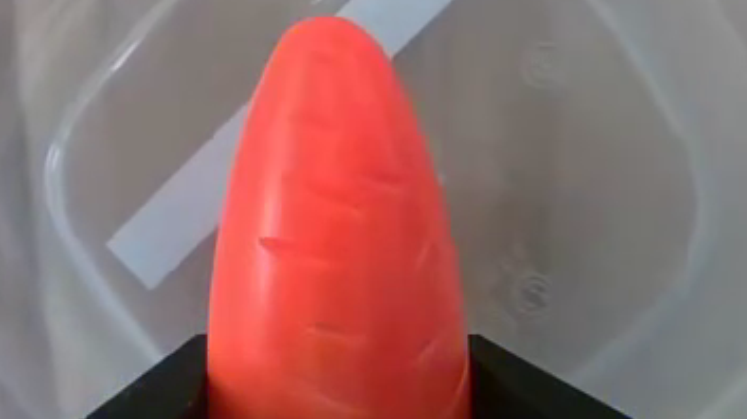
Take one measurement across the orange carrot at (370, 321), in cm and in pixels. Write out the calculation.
True span: about 3.3 cm
Edge pixels: (210, 321), (462, 321)
Span in the image = 462 - 210 = 252 px
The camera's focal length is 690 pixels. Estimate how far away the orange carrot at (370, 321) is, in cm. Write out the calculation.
Distance = focal length * true span / span in the image = 690 * 3.3 / 252 = 9.0 cm
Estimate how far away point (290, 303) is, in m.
0.084
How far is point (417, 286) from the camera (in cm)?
8.6
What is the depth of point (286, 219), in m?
0.085
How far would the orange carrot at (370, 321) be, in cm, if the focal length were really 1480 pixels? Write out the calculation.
Distance = focal length * true span / span in the image = 1480 * 3.3 / 252 = 19.4 cm
